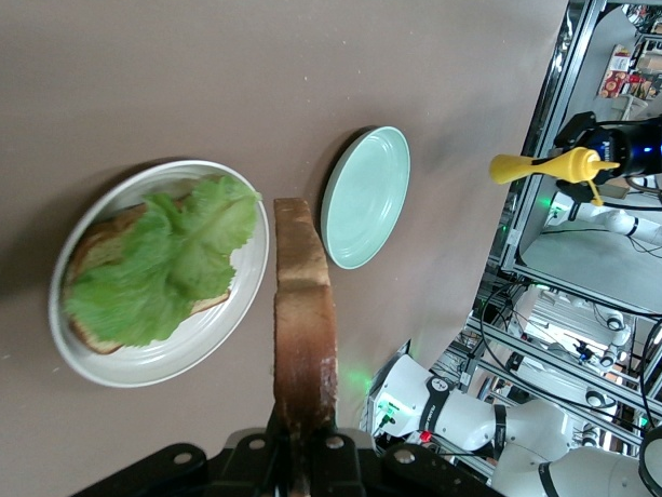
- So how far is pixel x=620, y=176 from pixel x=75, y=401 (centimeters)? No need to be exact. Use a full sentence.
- The Euclidean distance from pixel x=620, y=176 to pixel x=75, y=401 measures 66 cm.
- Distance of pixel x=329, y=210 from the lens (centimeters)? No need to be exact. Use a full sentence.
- Pixel x=329, y=210 is at a depth of 50 cm.
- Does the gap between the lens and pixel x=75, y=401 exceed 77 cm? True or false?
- false
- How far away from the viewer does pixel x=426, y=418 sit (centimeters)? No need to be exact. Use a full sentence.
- Pixel x=426, y=418 appears at a camera distance of 92 cm.
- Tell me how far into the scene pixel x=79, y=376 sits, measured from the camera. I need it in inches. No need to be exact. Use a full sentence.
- Looking through the camera, pixel x=79, y=376 is about 13 in away.
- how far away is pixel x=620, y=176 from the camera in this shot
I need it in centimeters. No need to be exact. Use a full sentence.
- Pixel x=620, y=176 appears at a camera distance of 54 cm.
